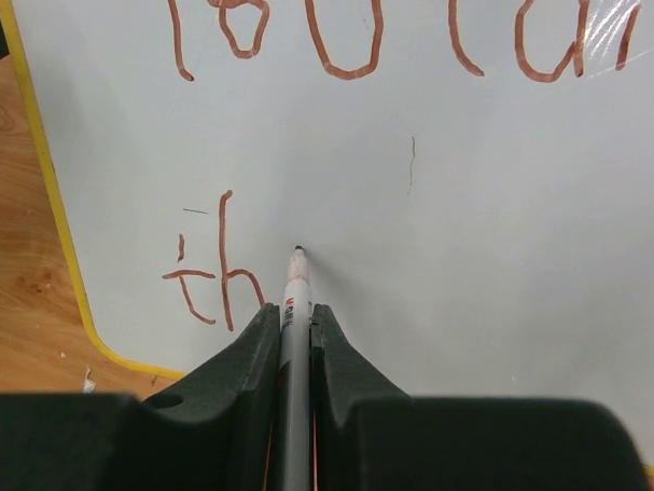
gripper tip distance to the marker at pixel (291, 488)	3 inches.
